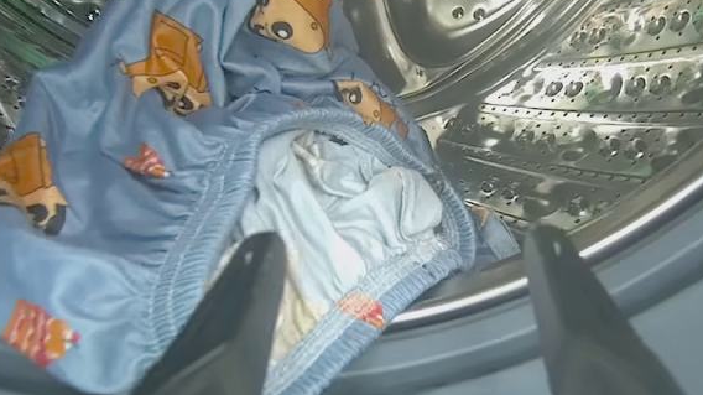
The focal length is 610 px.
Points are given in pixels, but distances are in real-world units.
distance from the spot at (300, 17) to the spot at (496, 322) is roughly 0.15 metres
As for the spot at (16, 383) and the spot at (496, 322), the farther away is the spot at (496, 322).
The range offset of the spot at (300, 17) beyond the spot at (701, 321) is 0.10 metres.
